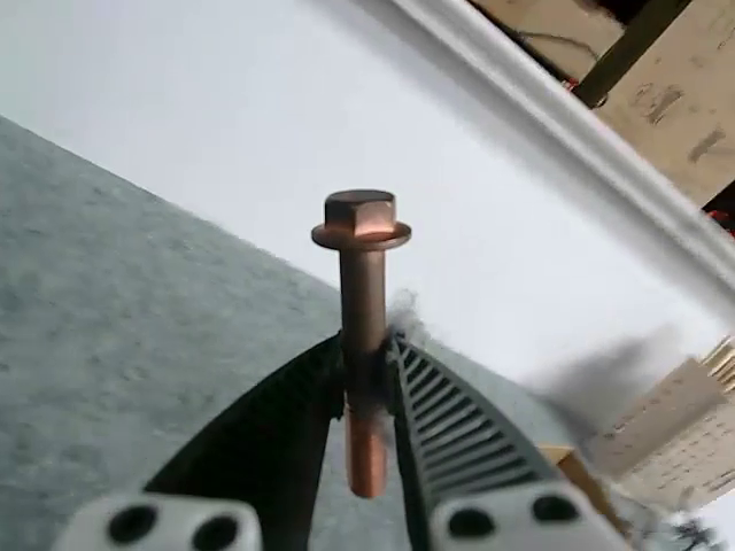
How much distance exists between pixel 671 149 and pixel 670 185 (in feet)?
0.115

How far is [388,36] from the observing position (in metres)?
0.407

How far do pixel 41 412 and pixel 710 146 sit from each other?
585 mm

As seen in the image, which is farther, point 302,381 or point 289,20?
point 289,20

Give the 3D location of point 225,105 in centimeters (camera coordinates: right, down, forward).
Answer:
(-11.3, -13.7, 41.4)

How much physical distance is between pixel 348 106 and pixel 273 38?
76 millimetres

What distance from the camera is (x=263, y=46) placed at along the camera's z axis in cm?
39.7

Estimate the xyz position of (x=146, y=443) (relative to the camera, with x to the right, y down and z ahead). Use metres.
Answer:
(-0.115, 0.087, 0.271)

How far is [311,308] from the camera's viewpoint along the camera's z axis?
502 mm

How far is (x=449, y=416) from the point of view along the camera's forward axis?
0.306ft

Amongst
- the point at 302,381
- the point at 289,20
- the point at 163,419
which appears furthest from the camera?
the point at 289,20

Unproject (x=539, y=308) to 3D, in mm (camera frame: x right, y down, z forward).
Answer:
(190, 34, 576)

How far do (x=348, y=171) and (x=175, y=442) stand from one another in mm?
269

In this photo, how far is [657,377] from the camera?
2.196ft

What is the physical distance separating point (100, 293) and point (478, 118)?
0.328m

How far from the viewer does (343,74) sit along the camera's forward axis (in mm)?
415

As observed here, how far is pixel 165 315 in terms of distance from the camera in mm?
360

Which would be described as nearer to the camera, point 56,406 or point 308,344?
point 56,406

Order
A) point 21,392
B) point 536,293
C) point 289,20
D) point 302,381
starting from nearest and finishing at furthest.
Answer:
1. point 302,381
2. point 21,392
3. point 289,20
4. point 536,293

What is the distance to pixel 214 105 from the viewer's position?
0.412 meters

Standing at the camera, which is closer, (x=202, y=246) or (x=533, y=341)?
(x=202, y=246)

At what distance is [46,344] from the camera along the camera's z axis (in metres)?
0.280

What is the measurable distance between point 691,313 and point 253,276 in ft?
1.688
